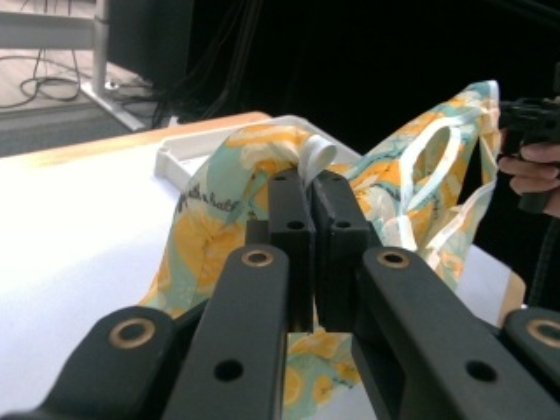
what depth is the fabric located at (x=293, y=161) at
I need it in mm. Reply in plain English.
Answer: About 127 mm from the camera.
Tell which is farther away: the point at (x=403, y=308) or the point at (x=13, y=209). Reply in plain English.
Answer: Farther: the point at (x=13, y=209)
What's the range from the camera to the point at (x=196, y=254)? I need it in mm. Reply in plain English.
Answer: 166 mm.
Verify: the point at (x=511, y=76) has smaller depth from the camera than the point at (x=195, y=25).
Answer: Yes.
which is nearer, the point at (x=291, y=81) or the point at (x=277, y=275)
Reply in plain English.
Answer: The point at (x=277, y=275) is in front.
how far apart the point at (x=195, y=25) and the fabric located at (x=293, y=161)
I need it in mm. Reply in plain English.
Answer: Approximately 1848 mm.
